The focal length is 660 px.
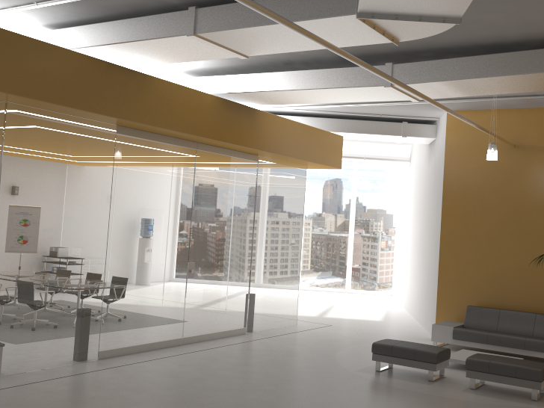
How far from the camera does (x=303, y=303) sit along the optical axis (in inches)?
694

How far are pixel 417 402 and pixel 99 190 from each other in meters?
5.05

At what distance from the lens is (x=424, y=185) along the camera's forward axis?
50.3 feet

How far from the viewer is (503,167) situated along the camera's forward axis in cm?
1226

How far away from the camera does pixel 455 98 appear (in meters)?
11.7

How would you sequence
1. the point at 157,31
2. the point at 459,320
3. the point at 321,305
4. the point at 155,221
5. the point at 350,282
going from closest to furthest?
the point at 157,31 → the point at 155,221 → the point at 459,320 → the point at 321,305 → the point at 350,282

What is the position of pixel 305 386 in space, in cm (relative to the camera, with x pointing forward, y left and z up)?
(845, -43, -232)

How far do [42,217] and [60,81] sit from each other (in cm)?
173

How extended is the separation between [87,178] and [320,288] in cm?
1293

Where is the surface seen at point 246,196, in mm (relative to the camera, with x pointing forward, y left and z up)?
(12093, 449, 130)

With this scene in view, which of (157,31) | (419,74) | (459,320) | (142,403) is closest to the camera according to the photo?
(142,403)

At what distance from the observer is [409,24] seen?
6.51 meters

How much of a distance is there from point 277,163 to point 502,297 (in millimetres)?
4944

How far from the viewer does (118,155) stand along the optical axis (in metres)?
9.57

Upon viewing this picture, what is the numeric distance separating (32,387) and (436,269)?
809 centimetres

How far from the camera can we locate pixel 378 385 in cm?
868

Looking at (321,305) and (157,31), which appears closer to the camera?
(157,31)

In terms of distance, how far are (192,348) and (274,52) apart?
5.00m

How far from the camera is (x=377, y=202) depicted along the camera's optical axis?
68.9 ft

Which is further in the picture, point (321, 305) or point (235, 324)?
point (321, 305)

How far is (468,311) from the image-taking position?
12.1 m

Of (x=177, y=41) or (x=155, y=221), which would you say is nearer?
(x=177, y=41)

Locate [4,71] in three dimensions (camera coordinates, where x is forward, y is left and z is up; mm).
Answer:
(7504, 2949, 1466)
